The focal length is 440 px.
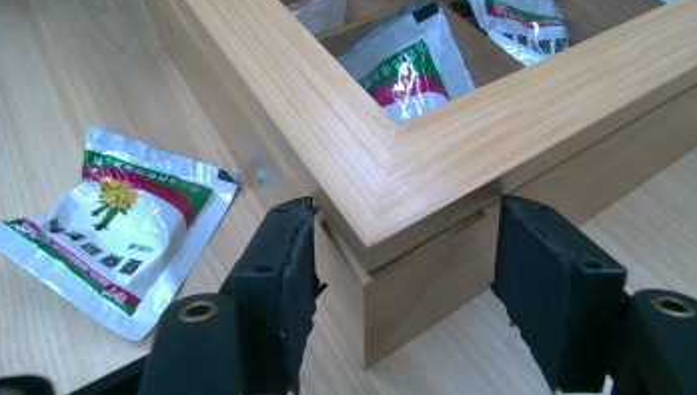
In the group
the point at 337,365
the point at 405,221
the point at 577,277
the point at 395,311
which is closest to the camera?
the point at 577,277

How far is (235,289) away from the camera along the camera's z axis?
69mm

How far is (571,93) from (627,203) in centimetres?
11.5

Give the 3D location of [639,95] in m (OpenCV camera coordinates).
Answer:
(0.075, -0.026, 0.108)

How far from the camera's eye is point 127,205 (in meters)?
0.191

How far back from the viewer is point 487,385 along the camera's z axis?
0.499ft

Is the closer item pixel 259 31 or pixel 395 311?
pixel 259 31

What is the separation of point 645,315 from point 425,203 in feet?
0.140

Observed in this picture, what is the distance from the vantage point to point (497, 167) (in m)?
0.095

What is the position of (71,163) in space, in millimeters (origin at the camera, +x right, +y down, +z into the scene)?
(-135, -17, 218)

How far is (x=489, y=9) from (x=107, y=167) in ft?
0.564

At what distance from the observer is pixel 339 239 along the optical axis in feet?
0.277

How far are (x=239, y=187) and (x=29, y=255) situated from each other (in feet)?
0.268

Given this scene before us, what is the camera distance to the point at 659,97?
116 mm

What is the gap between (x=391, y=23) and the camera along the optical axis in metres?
0.149

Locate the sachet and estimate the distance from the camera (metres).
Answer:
(113, 229), 0.186 metres

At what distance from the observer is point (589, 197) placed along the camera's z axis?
158 millimetres

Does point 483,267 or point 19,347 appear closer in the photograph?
point 483,267
